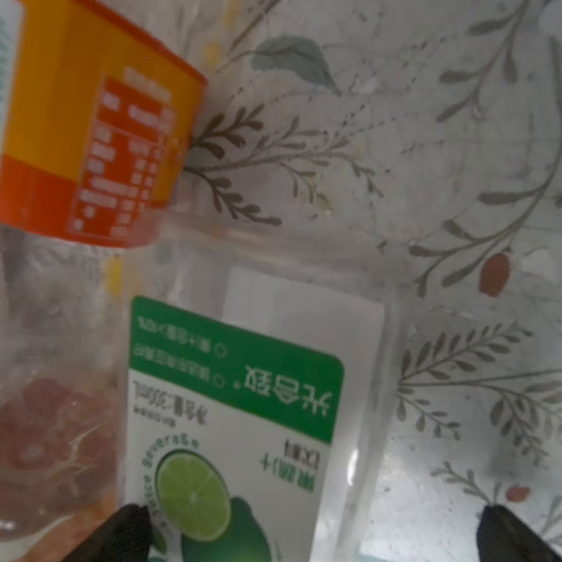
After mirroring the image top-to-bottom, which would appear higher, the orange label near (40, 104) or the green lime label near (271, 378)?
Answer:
the green lime label
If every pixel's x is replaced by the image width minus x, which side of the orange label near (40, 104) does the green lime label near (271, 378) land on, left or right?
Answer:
left
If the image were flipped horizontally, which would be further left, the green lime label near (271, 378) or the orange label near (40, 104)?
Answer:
the green lime label
